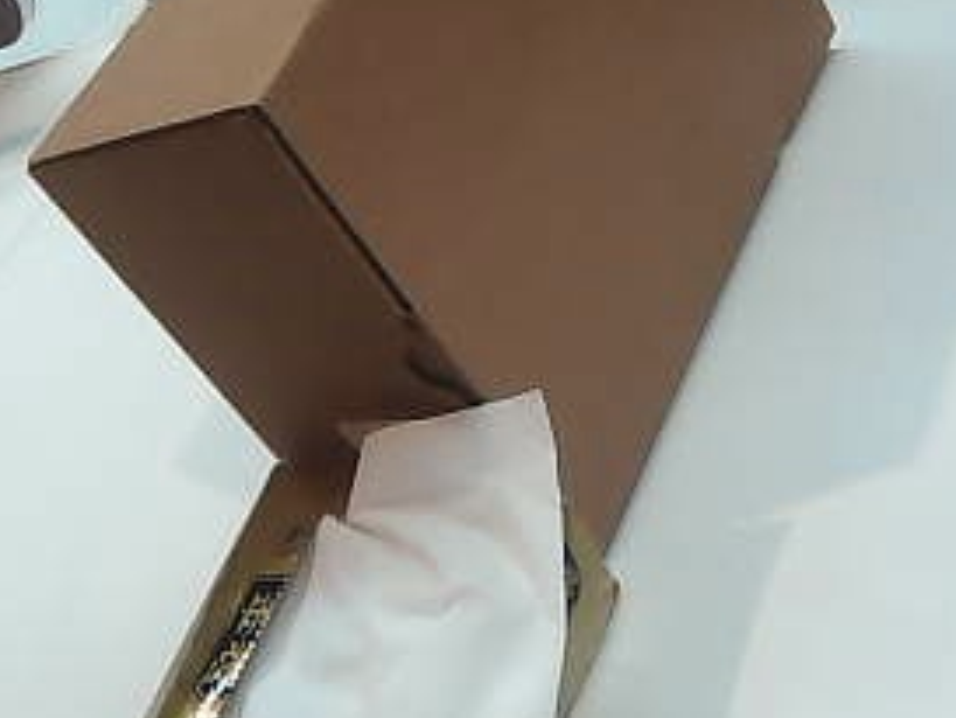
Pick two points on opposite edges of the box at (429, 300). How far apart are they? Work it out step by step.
Physical span ~ 19.7 cm
Edges: (40, 152), (675, 395)
Apparent span = sqrt((675 - 40)**2 + (395 - 152)**2) = 680 px
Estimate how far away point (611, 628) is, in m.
0.432
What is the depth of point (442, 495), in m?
0.407
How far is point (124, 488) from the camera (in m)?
0.621
